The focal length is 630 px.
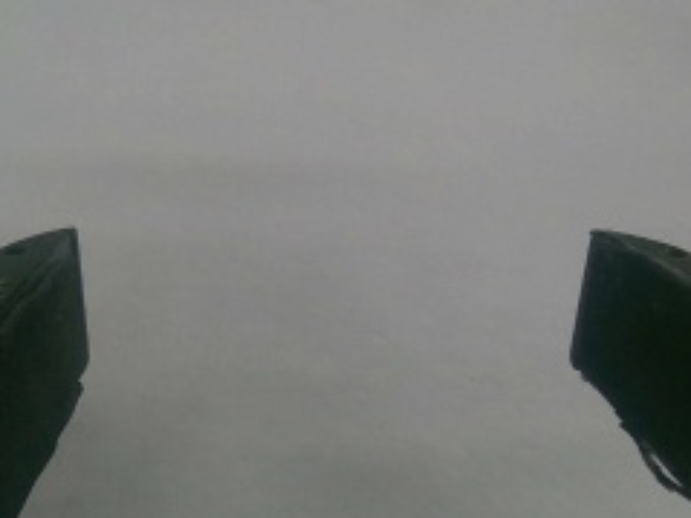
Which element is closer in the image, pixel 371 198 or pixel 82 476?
pixel 82 476

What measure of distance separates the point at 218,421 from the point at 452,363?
0.053 metres

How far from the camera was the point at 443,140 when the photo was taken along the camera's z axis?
0.603 feet

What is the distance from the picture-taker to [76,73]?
0.166 metres

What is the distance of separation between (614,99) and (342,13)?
0.302 ft

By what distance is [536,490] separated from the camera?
0.131 metres

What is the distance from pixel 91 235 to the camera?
139 mm

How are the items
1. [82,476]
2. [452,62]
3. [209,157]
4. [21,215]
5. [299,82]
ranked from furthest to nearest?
[452,62] → [299,82] → [209,157] → [21,215] → [82,476]

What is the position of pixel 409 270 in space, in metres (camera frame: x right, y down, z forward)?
(0.015, 0.003, 0.155)

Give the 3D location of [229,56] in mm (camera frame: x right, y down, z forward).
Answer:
(-35, -60, 184)

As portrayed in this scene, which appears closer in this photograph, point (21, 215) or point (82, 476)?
point (82, 476)

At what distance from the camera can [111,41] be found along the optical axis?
177mm

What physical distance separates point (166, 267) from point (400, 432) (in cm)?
6.2

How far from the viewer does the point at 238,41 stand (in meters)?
0.188

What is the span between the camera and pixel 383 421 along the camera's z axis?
0.131 m

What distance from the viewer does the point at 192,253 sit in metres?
0.143

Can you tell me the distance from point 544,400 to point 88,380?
9.7 cm

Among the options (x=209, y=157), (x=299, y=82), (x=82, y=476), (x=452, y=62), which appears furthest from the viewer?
(x=452, y=62)

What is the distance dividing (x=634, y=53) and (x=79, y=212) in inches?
7.71

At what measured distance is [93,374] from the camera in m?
0.121

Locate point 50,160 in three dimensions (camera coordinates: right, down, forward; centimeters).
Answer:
(-7.3, -2.5, 14.8)

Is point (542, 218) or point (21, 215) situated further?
point (542, 218)

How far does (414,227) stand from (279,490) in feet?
0.245
